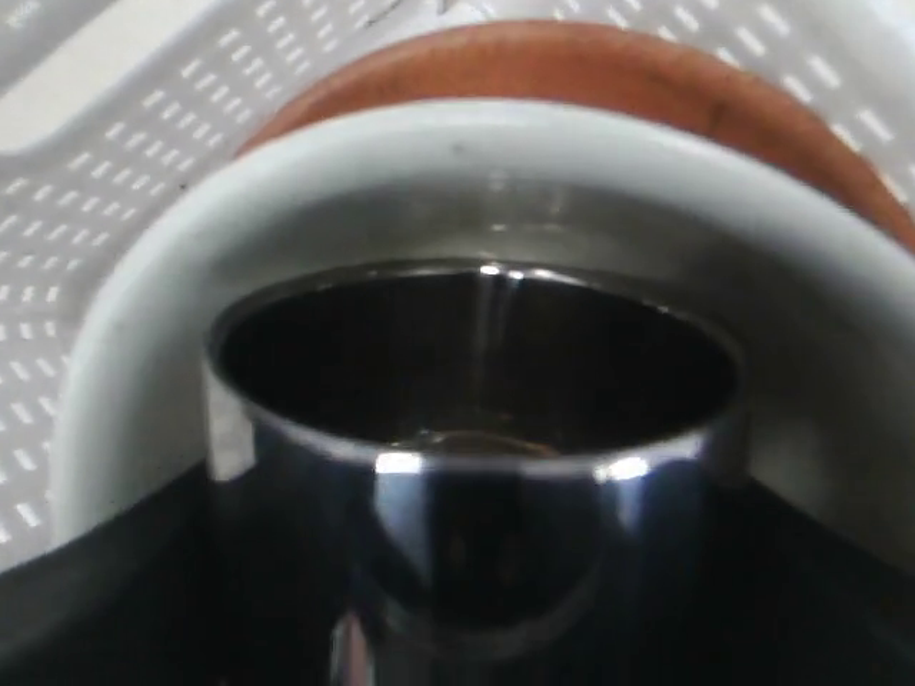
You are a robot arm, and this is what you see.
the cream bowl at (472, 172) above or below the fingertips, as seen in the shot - above
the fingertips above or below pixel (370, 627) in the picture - above
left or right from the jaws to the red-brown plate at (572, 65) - right
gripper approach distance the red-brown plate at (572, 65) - 2.2 cm
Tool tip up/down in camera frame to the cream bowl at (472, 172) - up
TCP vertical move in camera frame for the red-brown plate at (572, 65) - up
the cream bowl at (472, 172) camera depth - 7.8 cm
